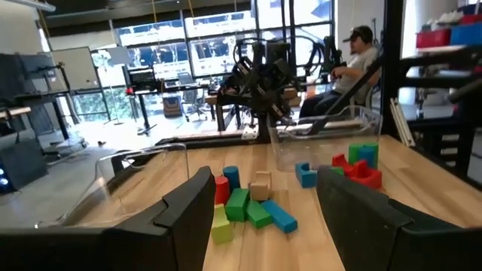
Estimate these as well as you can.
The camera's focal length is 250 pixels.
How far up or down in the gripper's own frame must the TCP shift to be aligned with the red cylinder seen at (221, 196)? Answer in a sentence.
The gripper's vertical error to the red cylinder seen at (221, 196), expressed in its own frame, is 0.187 m down.
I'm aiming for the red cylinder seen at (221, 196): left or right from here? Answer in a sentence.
Relative to the end effector, the red cylinder seen at (221, 196) falls on the left.
